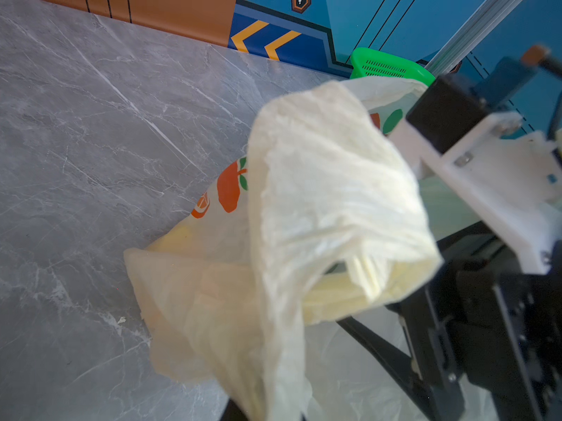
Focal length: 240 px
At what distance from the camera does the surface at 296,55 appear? 60.6 centimeters.
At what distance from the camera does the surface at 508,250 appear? 11.3 centimeters.
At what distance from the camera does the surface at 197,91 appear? 42.8 centimeters.
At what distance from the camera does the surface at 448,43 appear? 67.0 centimeters.
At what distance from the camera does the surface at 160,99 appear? 38.7 centimeters.
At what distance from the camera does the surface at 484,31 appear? 62.6 centimeters.
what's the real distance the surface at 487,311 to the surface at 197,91 47.4 centimeters.
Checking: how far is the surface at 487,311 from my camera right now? 9.9 centimeters.
